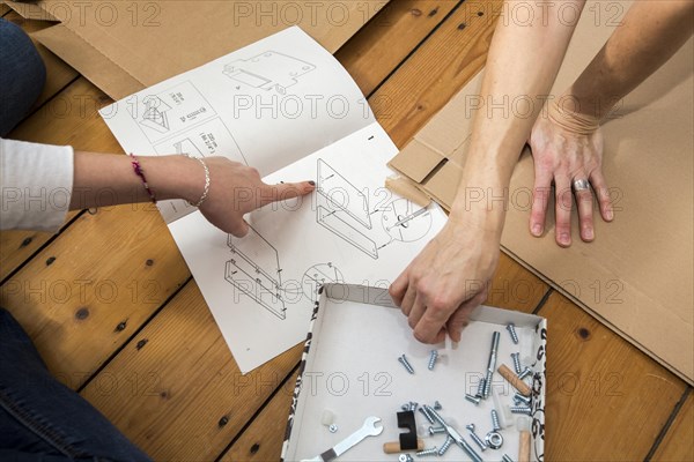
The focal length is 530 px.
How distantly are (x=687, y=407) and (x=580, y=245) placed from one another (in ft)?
0.68

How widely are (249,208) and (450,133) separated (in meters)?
0.28

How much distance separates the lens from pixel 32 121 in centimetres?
72

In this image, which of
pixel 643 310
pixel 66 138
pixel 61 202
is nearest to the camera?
pixel 61 202

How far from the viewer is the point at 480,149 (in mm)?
570

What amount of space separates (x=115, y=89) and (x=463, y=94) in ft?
1.58

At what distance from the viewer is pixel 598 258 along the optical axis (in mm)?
631

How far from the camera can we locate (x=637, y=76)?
1.98 ft

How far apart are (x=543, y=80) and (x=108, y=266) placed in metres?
0.55

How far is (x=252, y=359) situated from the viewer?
59 cm

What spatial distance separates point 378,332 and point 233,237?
216 millimetres

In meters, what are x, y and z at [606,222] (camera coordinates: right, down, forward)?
(0.32, -0.01, 0.65)

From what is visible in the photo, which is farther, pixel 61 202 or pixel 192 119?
pixel 192 119

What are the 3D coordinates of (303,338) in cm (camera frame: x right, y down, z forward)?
(-5, 12, 60)

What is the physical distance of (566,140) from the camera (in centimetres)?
67

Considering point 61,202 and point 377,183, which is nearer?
point 61,202

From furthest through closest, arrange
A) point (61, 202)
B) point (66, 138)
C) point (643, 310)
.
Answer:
1. point (66, 138)
2. point (643, 310)
3. point (61, 202)

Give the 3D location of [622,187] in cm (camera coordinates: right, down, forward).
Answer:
(35, -5, 67)

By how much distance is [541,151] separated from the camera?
2.20 ft

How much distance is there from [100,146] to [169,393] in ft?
1.13

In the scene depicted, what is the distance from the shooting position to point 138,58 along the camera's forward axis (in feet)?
2.45

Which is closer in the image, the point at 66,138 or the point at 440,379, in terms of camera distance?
the point at 440,379

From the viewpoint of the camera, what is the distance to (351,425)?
54 cm
